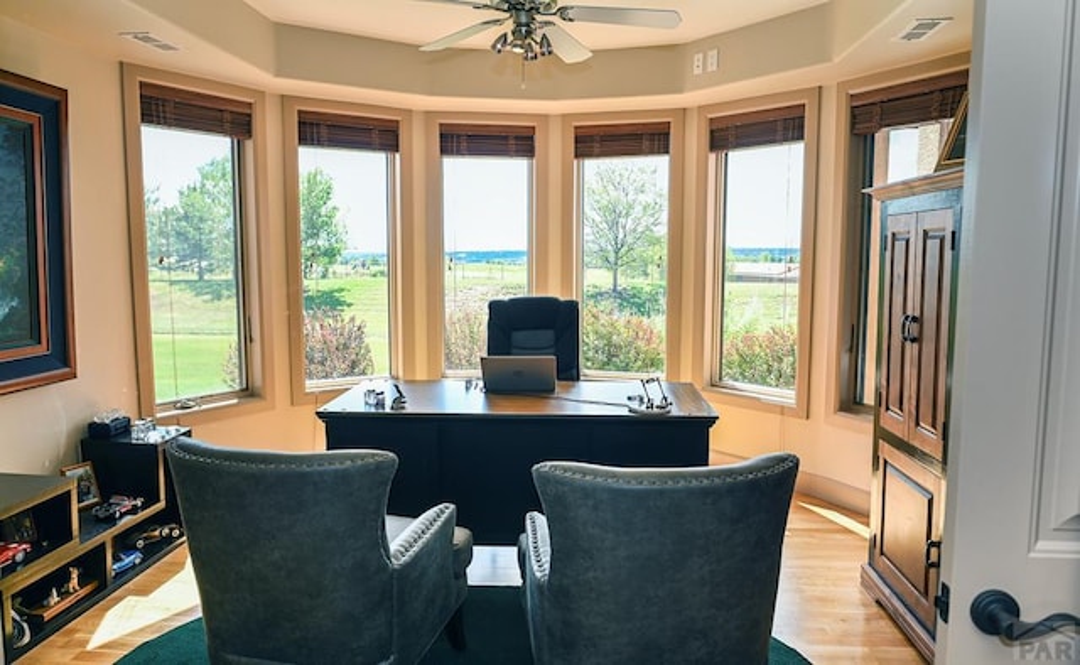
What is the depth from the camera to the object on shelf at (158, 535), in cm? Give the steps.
Opposite edges: (125, 541), (182, 531)
Real span across the line of sight ≈ 28.9 cm
Span in pixels = √((182 − 125)² + (541 − 531)²) = 58 px
Focal length ≈ 700 px
Depth = focal length × real span ÷ span in pixels = 700 × 28.9 ÷ 58 = 348.8 cm
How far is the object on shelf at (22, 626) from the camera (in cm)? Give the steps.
Opposite edges: (15, 609), (18, 648)
Real span across the line of sight ≈ 14.8 cm
Span in pixels = √((18 − 15)² + (648 − 609)²) = 39 px
Depth = focal length × real span ÷ span in pixels = 700 × 14.8 ÷ 39 = 265.6 cm
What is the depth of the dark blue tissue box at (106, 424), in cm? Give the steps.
Opposite edges: (86, 430), (131, 420)
Real span across the line of sight ≈ 22.9 cm
Span in pixels = √((131 − 86)² + (430 − 420)²) = 46 px
Depth = focal length × real span ÷ span in pixels = 700 × 22.9 ÷ 46 = 348.5 cm
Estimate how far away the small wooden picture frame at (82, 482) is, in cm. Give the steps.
Opposite edges: (74, 464), (90, 508)
Real span across the line of sight ≈ 22.3 cm
Span in pixels = √((90 − 74)² + (508 − 464)²) = 47 px
Depth = focal length × real span ÷ span in pixels = 700 × 22.3 ÷ 47 = 332.1 cm
